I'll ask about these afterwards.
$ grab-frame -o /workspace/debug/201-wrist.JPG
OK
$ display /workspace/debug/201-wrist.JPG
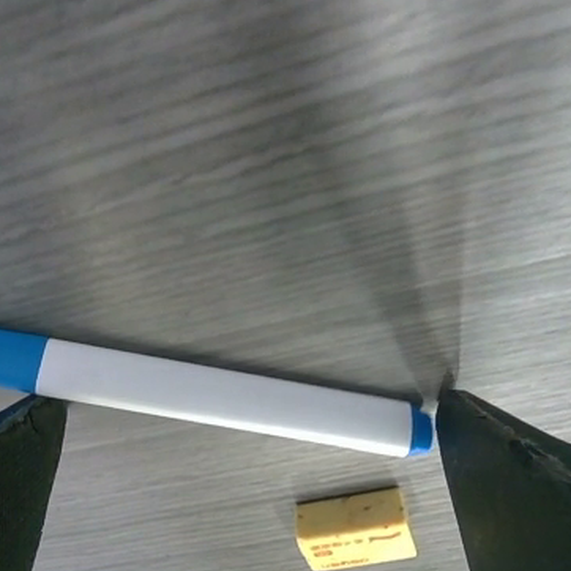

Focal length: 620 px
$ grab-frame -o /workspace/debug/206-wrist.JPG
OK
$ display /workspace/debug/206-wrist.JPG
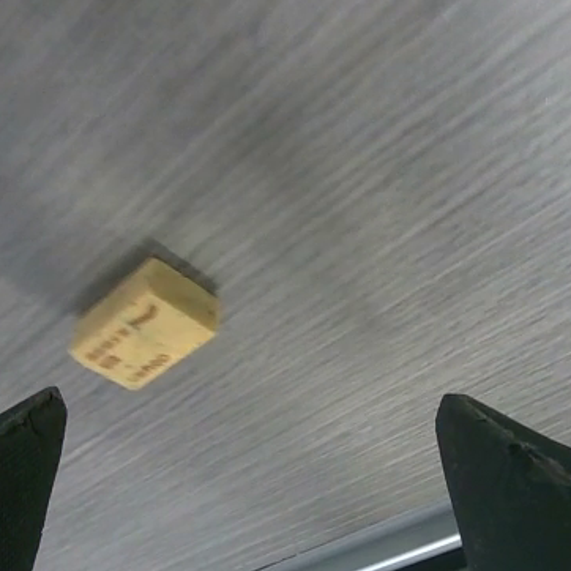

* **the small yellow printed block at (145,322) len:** 1.4 in
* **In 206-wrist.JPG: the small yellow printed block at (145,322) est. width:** 0.9 in
